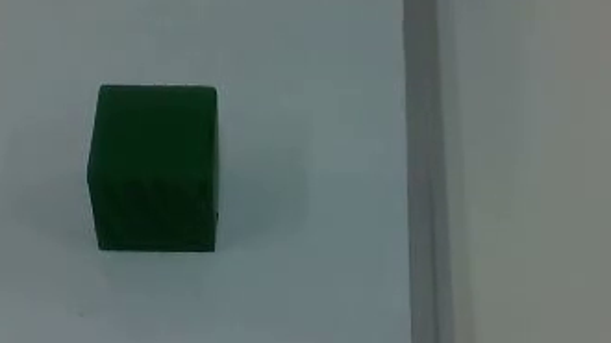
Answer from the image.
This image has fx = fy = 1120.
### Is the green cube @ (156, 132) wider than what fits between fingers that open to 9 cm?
no

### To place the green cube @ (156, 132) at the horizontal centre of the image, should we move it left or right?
right

